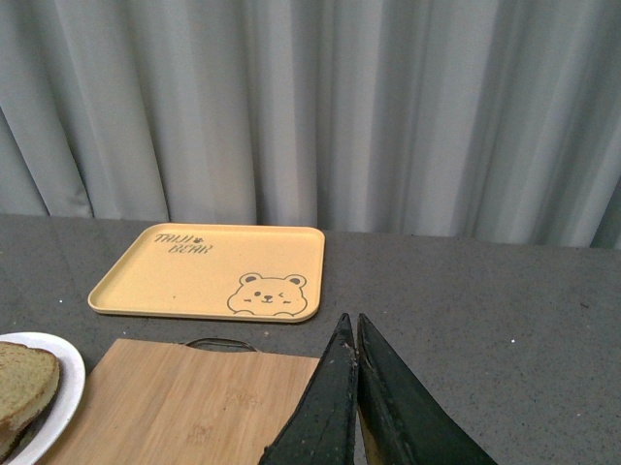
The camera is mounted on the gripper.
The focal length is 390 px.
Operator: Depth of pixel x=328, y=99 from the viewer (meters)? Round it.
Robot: 0.62
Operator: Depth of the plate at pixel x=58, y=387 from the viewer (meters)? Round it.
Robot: 0.38
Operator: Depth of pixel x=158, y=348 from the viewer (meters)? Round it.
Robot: 0.44
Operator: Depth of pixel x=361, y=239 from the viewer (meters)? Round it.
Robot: 0.68
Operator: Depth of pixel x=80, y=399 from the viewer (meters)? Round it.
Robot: 0.36
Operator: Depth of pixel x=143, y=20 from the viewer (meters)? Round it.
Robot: 0.56
